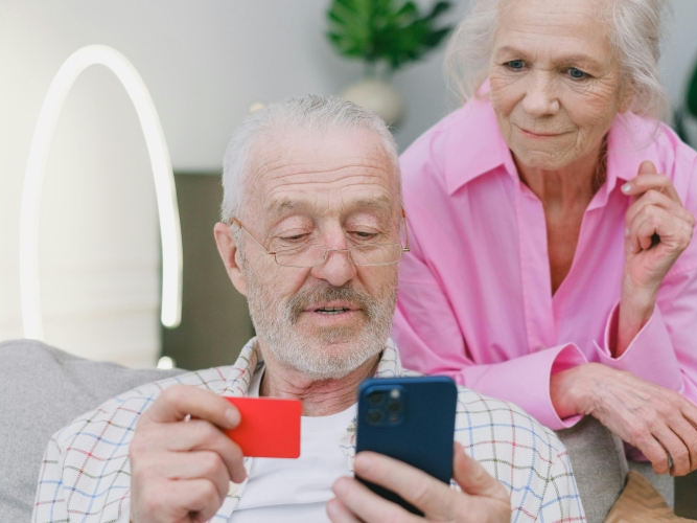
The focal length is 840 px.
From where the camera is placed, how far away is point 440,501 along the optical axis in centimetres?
88

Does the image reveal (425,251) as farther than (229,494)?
Yes

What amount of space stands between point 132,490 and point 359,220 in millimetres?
634

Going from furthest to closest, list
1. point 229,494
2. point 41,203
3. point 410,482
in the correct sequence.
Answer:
1. point 41,203
2. point 229,494
3. point 410,482

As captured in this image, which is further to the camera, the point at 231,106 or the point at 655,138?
the point at 231,106

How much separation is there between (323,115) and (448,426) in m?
0.76

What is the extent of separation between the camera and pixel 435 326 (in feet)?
6.26

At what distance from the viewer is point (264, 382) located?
5.45ft

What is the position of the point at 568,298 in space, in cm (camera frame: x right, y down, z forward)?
(50, 8, 192)

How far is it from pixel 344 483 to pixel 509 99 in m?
1.02

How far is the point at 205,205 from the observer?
150 inches

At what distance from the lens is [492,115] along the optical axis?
1.91 m

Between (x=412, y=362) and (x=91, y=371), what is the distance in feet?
2.34

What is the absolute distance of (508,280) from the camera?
1941 mm

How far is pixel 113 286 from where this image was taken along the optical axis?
3.82 meters

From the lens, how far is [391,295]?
4.91 feet

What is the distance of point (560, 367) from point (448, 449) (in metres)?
0.96

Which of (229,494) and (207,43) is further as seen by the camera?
(207,43)

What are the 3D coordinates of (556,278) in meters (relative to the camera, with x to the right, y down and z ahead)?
(0.48, 0.04, 1.94)

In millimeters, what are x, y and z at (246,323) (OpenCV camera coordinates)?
(-483, 293, 3941)

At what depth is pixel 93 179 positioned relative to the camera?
3696 mm

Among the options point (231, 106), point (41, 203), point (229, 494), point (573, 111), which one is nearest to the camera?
point (229, 494)

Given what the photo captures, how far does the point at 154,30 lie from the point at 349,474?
304 centimetres
